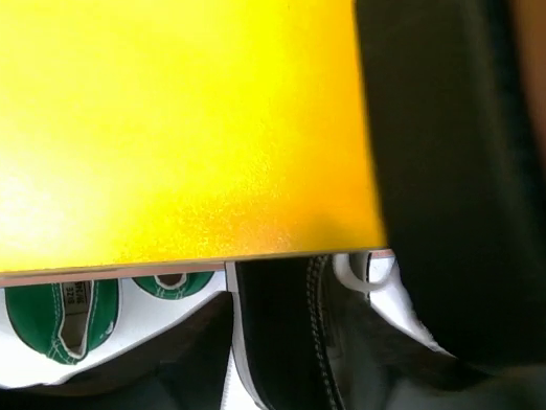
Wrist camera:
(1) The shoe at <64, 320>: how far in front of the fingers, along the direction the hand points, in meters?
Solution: roughly 0.038 m
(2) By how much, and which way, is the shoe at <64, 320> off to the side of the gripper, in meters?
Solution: left 0.134 m
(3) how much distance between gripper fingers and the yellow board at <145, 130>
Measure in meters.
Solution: roughly 0.093 m
